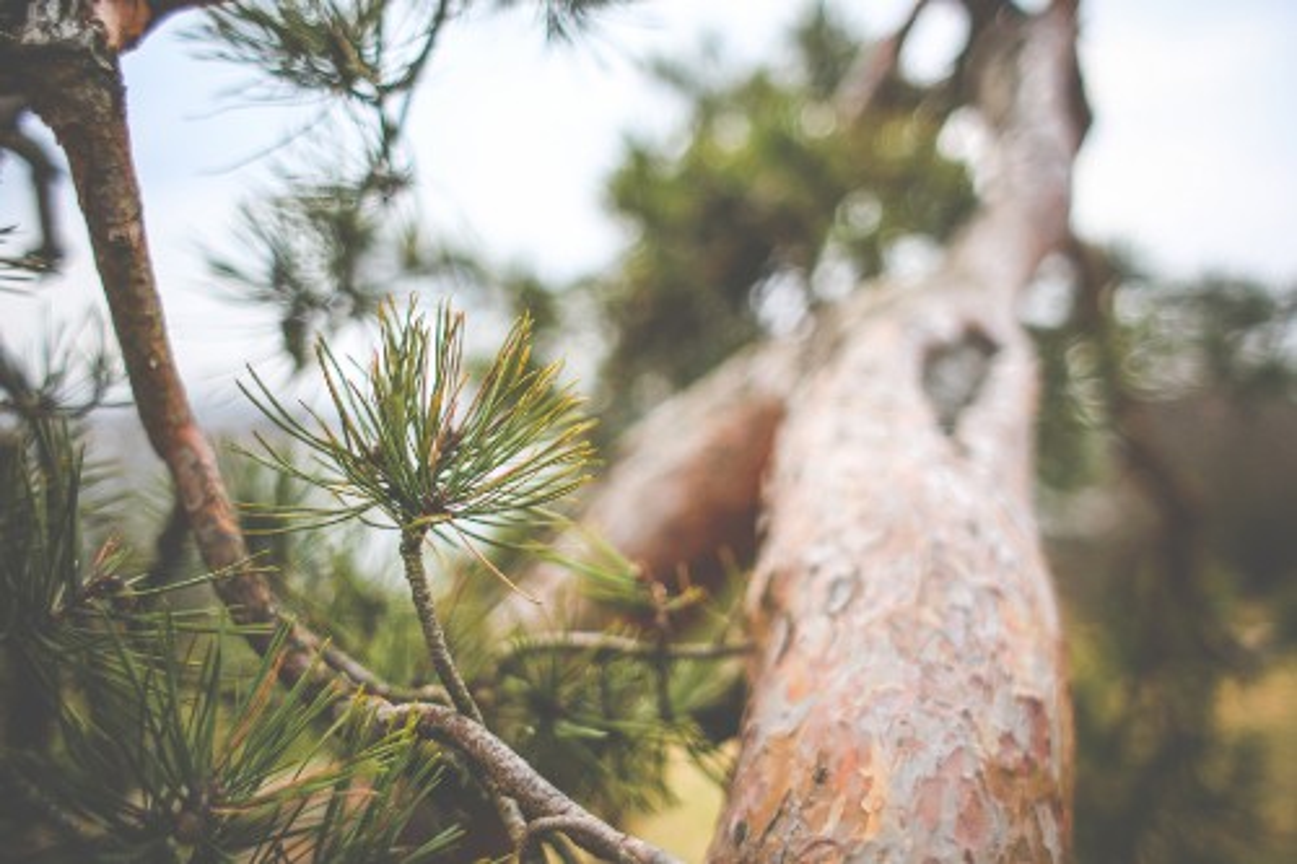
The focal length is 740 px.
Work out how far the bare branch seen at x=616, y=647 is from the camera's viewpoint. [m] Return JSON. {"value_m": 0.310}
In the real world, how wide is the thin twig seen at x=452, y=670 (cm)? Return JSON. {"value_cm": 0.6}
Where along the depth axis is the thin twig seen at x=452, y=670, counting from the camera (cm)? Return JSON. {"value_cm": 19.8}
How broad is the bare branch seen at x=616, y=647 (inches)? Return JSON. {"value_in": 0.3}
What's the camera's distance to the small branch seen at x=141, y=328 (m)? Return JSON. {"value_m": 0.216}
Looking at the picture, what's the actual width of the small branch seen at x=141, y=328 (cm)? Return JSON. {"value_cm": 1.2}
